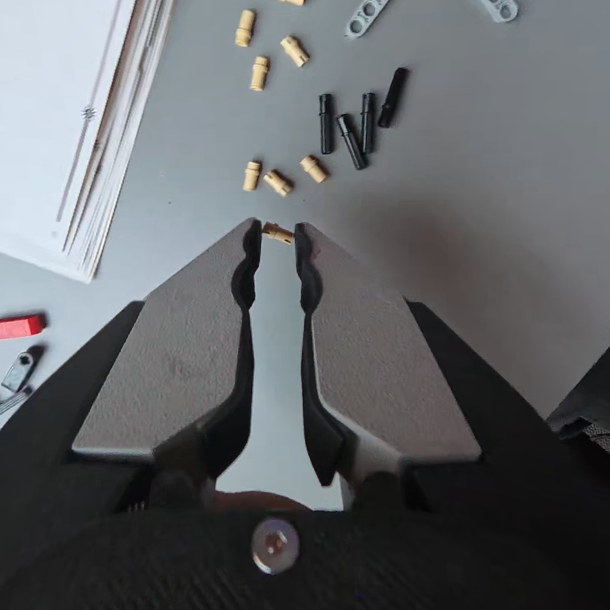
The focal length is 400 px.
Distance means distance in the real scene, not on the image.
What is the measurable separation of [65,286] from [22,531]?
0.149 metres

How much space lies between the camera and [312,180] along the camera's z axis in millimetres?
173

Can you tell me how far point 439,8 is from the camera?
15.5cm

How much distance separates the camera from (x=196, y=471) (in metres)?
0.073

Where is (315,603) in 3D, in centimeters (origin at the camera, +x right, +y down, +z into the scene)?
(0.1, 3.2, 4.9)

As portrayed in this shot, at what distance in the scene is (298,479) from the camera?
8.62 inches

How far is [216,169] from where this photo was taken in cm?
16.8

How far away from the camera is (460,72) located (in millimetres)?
163

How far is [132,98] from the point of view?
15.6 centimetres

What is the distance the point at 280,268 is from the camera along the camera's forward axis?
0.603 feet

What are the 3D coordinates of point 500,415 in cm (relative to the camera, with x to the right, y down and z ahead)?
(3.3, 1.8, 7.5)

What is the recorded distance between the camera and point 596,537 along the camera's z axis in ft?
0.199

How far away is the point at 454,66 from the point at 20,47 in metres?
0.177

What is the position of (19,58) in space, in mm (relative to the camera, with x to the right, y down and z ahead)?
(-116, -101, 146)

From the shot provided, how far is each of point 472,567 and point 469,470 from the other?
0.052 feet
